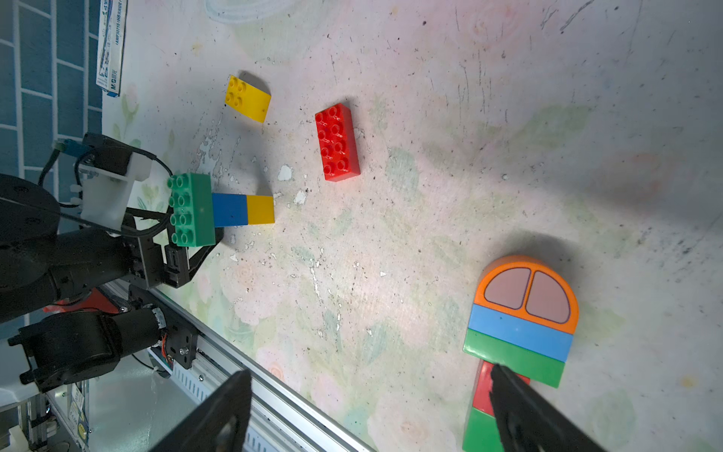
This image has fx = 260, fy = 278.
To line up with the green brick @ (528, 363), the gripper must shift right.
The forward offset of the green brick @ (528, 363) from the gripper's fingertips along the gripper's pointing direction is 62 millimetres.
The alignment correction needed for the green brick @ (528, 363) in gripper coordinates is 115 millimetres right and 70 millimetres down.
